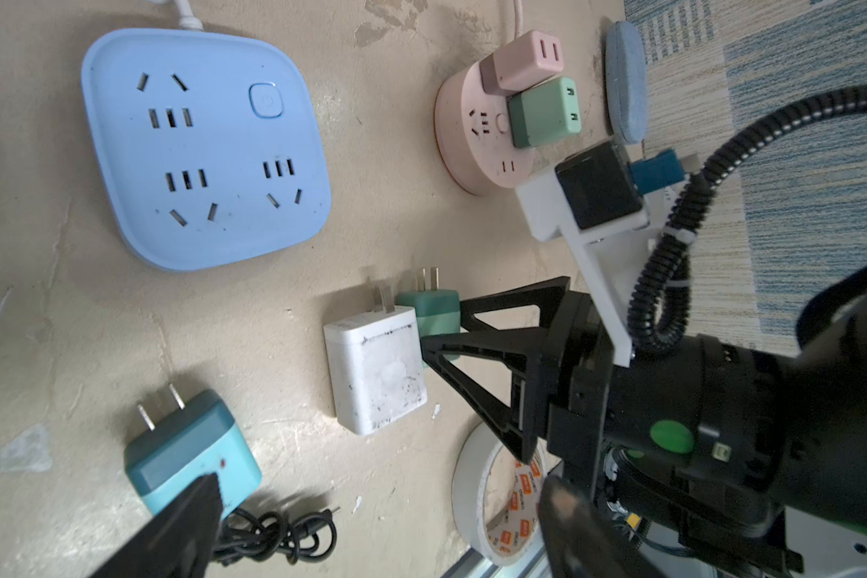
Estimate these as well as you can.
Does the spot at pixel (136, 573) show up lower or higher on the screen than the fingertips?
lower

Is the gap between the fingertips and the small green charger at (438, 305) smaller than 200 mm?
yes

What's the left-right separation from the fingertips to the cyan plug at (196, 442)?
77 mm left

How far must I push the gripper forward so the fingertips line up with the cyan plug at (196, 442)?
~41 mm

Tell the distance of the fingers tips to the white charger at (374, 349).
~107 mm

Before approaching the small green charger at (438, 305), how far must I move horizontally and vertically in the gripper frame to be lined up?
41 mm right, then 52 mm down

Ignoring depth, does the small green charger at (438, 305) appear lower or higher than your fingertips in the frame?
higher

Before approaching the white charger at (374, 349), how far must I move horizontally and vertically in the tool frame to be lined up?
2 mm left, then 50 mm down

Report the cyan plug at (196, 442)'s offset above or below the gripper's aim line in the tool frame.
49 mm down

